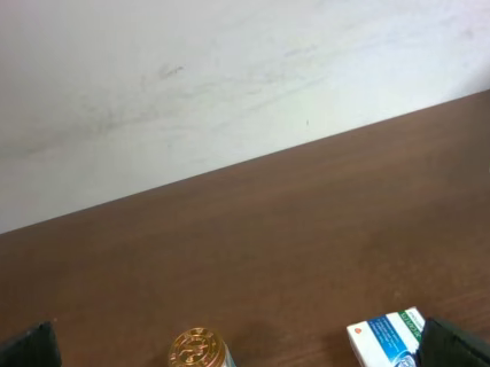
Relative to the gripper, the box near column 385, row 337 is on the right.
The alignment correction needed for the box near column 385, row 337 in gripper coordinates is 3.7 inches to the right and 4.5 inches down.
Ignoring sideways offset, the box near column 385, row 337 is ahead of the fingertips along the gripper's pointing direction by 4.4 inches.
